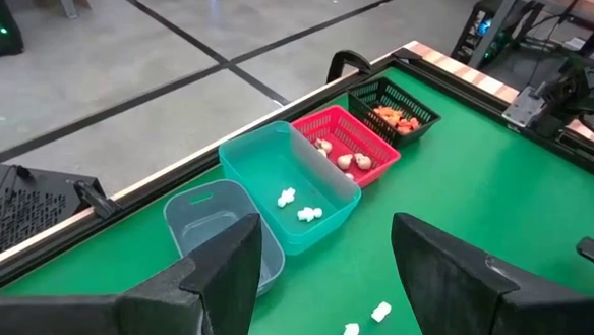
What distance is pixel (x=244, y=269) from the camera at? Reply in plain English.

In camera coordinates, pixel (x=244, y=269) has a depth of 84 mm.

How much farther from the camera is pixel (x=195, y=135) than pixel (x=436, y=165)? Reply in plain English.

Depth-wise, pixel (x=195, y=135) exceeds pixel (x=436, y=165) by 1176 mm.

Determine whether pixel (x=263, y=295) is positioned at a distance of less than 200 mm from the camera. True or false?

false

